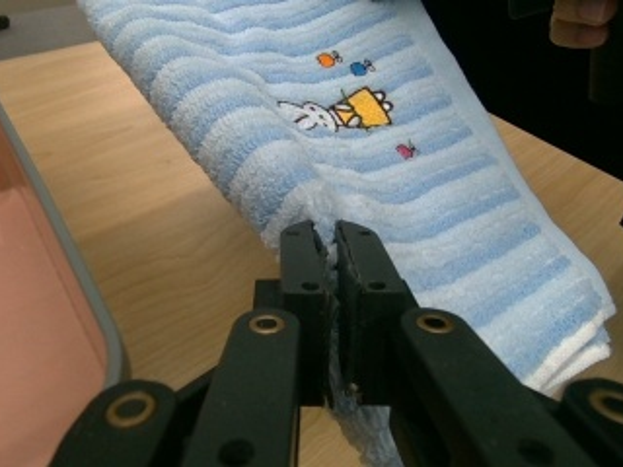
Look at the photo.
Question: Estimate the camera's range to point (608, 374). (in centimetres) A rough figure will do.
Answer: Maybe 25 cm.

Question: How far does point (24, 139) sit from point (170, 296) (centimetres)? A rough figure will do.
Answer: approx 21 cm

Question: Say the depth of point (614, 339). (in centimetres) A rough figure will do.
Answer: About 27 cm from the camera.

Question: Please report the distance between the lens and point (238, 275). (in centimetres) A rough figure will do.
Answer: Roughly 27 cm.

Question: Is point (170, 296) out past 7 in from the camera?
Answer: Yes

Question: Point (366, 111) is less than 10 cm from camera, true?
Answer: No

